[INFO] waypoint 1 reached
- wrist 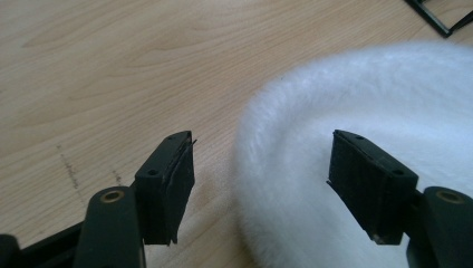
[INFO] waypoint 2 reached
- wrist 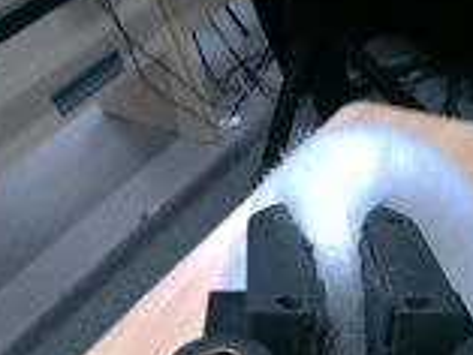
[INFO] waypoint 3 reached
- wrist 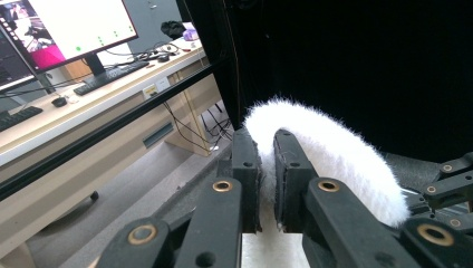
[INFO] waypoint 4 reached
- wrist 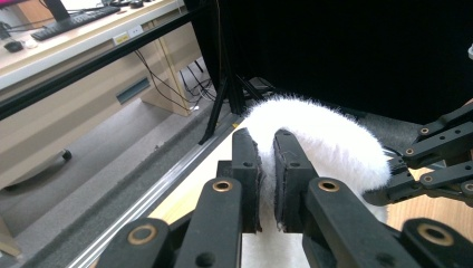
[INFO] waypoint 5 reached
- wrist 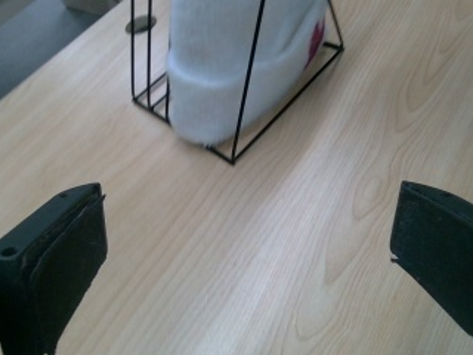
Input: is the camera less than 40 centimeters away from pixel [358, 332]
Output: yes
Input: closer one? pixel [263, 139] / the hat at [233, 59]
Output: hat at [233, 59]
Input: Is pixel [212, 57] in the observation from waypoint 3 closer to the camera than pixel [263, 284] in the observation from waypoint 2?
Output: no
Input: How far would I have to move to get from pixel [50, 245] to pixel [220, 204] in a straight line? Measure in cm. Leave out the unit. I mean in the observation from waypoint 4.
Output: 149.7
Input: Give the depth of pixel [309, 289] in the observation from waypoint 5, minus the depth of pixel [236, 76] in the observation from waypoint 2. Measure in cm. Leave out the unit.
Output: -196.6
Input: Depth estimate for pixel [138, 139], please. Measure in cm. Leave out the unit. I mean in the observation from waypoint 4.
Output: 163.9
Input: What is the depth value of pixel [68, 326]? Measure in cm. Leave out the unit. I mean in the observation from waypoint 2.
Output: 152.5
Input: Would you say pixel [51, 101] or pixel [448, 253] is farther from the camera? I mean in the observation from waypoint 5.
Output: pixel [51, 101]
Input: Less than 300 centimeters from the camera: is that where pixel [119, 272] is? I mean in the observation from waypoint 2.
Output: yes
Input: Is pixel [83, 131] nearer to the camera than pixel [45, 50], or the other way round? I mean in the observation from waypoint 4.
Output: pixel [45, 50]
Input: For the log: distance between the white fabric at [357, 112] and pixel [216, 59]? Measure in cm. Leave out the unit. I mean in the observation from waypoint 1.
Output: 10.0
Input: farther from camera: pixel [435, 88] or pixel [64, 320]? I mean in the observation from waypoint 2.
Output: pixel [435, 88]
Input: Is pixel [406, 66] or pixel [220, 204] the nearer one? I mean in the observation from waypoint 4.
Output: pixel [220, 204]
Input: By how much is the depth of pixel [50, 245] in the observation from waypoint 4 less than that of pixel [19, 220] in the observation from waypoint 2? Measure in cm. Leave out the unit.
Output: 78.6
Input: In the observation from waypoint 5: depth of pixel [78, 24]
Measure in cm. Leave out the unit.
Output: 167.8
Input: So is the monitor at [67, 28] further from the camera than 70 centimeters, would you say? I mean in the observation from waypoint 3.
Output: yes
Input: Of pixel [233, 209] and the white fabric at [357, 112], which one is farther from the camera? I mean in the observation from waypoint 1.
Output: white fabric at [357, 112]
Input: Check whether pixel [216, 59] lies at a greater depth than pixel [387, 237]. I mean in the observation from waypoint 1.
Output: yes
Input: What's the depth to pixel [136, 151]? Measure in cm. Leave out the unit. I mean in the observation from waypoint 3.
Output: 140.3
